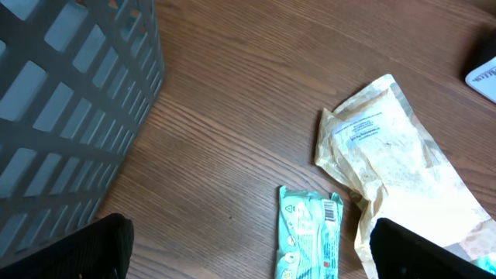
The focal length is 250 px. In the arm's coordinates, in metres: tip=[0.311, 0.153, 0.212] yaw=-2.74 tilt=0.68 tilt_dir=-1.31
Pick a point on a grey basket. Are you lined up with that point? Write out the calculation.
Grey basket: pixel (81, 61)
Where the gripper would land, going straight down: (227, 205)
Offset right in the picture ≈ -0.088 m
Offset up in the picture ≈ 0.084 m
Picture right, in the arm's axes = (cos(yaw), sin(yaw)) = (cos(-2.74), sin(-2.74)) = (-0.920, -0.391)
Picture up, in the arm's axes = (-sin(yaw), cos(yaw)) = (0.391, -0.920)
Move = offset right * picture right + offset up * picture up = -0.088 * (-0.920, -0.391) + 0.084 * (0.391, -0.920) = (0.114, -0.043) m
New position = tip + move = (0.311, 0.153) + (0.114, -0.043) = (0.425, 0.110) m
Distance to move = sqrt(0.114^2 + (-0.043)^2) = 0.122 m
Lined up (within 0.02 m)? 0.122 >= 0.02, so no
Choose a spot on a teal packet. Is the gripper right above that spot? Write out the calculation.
Teal packet: pixel (311, 213)
Where the gripper would land, going straight down: (227, 205)
Offset right in the picture ≈ 0.098 m
Offset up in the picture ≈ -0.008 m
Picture right, in the arm's axes = (cos(yaw), sin(yaw)) = (cos(-2.74), sin(-2.74)) = (-0.920, -0.391)
Picture up, in the arm's axes = (-sin(yaw), cos(yaw)) = (0.391, -0.920)
Move = offset right * picture right + offset up * picture up = 0.098 * (-0.920, -0.391) + (-0.008) * (0.391, -0.920) = (-0.093, -0.031) m
New position = tip + move = (0.311, 0.153) + (-0.093, -0.031) = (0.218, 0.122) m
Distance to move = sqrt((-0.093)^2 + (-0.031)^2) = 0.098 m
Lined up (within 0.02 m)? 0.098 >= 0.02, so no
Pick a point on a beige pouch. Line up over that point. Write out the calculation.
Beige pouch: pixel (380, 154)
Where the gripper would land, going straight down: (227, 205)
Offset right in the picture ≈ 0.173 m
Offset up in the picture ≈ 0.059 m
Picture right, in the arm's axes = (cos(yaw), sin(yaw)) = (cos(-2.74), sin(-2.74)) = (-0.920, -0.391)
Picture up, in the arm's axes = (-sin(yaw), cos(yaw)) = (0.391, -0.920)
Move = offset right * picture right + offset up * picture up = 0.173 * (-0.920, -0.391) + 0.059 * (0.391, -0.920) = (-0.136, -0.122) m
New position = tip + move = (0.311, 0.153) + (-0.136, -0.122) = (0.175, 0.031) m
Distance to move = sqrt((-0.136)^2 + (-0.122)^2) = 0.183 m
Lined up before moving (within 0.02 m)? 0.183 >= 0.02, so no
